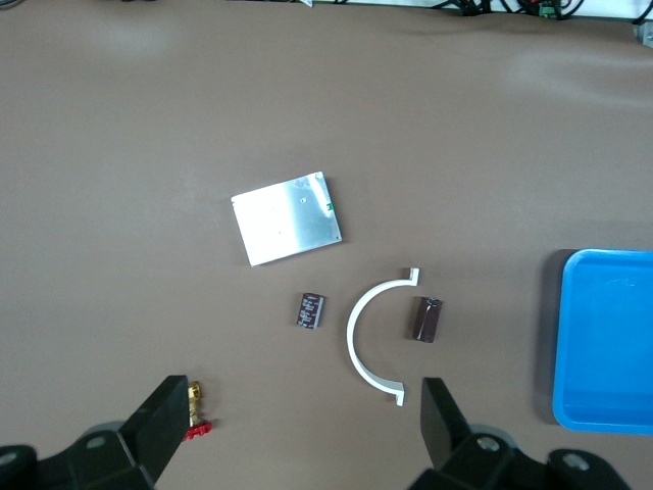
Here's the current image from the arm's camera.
(1) Which thirds line would the dark brown electrolytic capacitor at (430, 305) have to cross the centre of the frame to reach: left or right? Return JSON.
Solution: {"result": "left"}
(2) Suppose the dark brown electrolytic capacitor and a cup placed at the exact middle of the image trade positions. Which way does the cup travel, right or left? Return JSON.
Solution: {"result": "right"}
